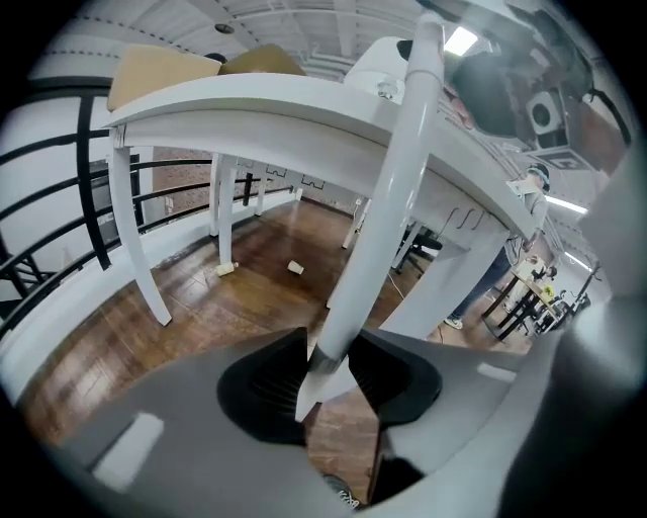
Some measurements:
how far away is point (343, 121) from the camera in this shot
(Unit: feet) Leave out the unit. 0.3
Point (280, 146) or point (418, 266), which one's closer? point (280, 146)
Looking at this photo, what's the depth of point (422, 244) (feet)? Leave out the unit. 6.5
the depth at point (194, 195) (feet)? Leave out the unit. 10.9
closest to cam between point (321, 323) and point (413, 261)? point (321, 323)
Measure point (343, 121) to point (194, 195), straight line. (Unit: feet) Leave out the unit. 16.7
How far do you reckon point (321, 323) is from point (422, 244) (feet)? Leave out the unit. 6.3
